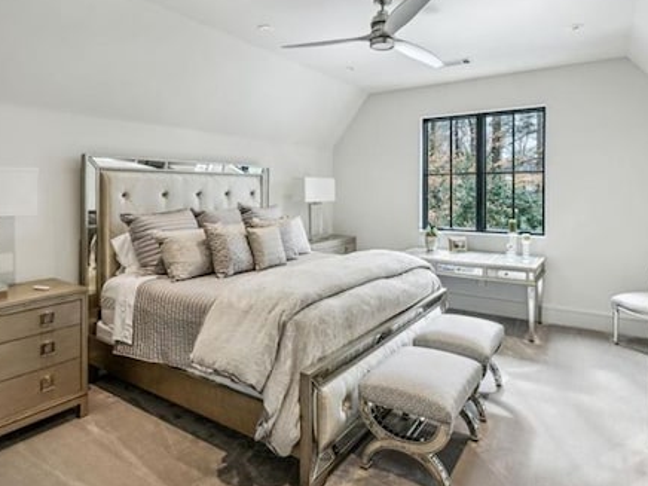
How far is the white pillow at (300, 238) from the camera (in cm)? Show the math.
Opposite edges: (293, 217), (305, 254)
Real size ≈ 37.3 cm
Size in the image = √((305 − 293)² + (254 − 217)²) = 39 px
Focal length ≈ 430 px
Distance = focal length × real size / size in the image = 430 × 37.3 / 39 = 411.3 cm
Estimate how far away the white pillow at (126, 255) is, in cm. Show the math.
Opposite edges: (118, 235), (131, 273)
Real size ≈ 32.2 cm
Size in the image = √((131 − 118)² + (273 − 235)²) = 40 px
Distance = focal length × real size / size in the image = 430 × 32.2 / 40 = 346.2 cm
